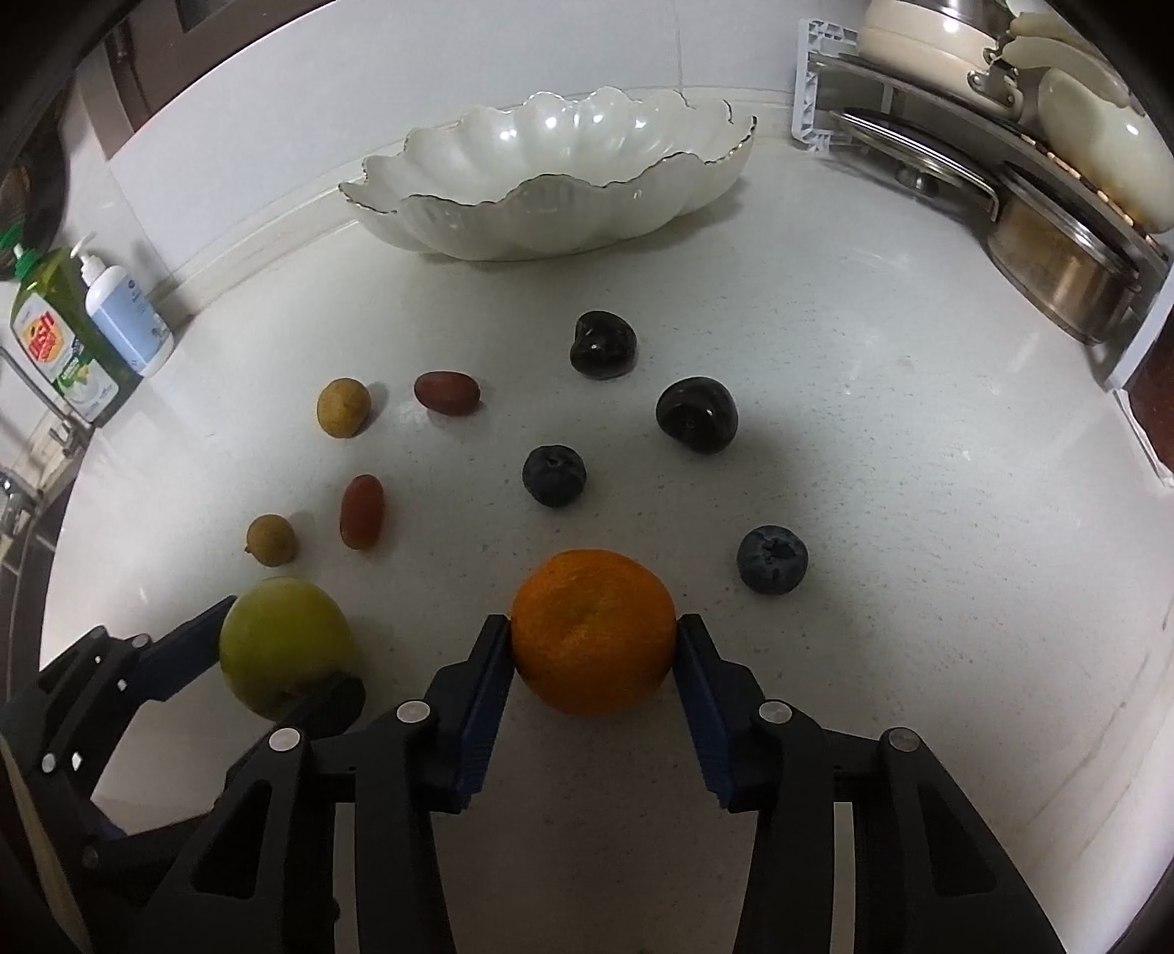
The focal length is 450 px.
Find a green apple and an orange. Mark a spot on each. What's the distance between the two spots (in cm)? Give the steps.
Green apple: at (287, 637), depth ≈ 10.3 cm
Orange: at (593, 627), depth ≈ 10.2 cm
Offset across the image ≈ 8.7 cm
Depth offset = 10.3 - 10.2 = 0.1 cm
Distance = sqrt(offset across the image^2 + depth offset^2) = sqrt(8.7^2 + 0.1^2) = 8.7 cm
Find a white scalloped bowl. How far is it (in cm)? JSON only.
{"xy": [544, 177], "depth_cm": 15.2}
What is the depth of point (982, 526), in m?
0.134
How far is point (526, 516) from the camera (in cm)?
15.9
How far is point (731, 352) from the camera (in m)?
0.188
